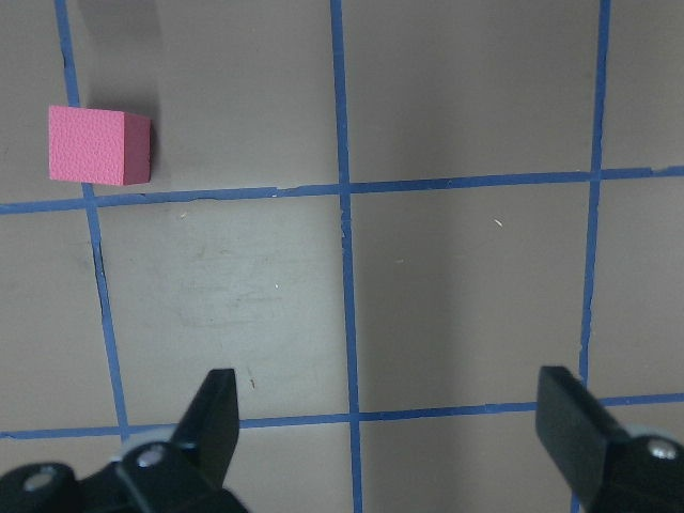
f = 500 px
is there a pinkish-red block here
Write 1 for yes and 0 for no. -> 1
